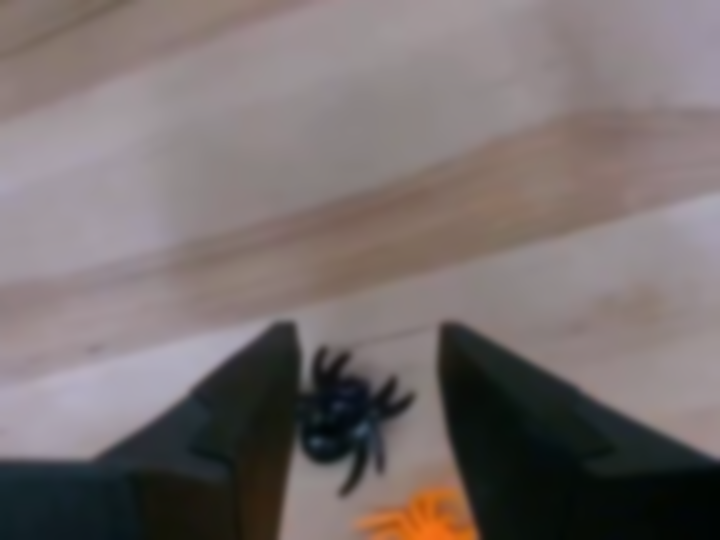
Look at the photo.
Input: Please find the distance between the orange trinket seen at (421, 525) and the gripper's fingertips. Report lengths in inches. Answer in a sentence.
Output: The orange trinket seen at (421, 525) is located 1.8 inches from the end effector's fingertips.
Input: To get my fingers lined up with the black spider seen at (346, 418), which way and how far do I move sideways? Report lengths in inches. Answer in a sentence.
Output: Measured sideways from the fingers, the position of the black spider seen at (346, 418) is 0.2 inches to the left.
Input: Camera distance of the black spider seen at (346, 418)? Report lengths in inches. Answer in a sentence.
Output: Judging by eye, the black spider seen at (346, 418) is 4.7 inches from the camera.
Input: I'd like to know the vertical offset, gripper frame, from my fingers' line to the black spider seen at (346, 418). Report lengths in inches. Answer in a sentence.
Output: In the gripper's frame, the black spider seen at (346, 418)'s up/down displacement from the approach line is 0.7 inches down.
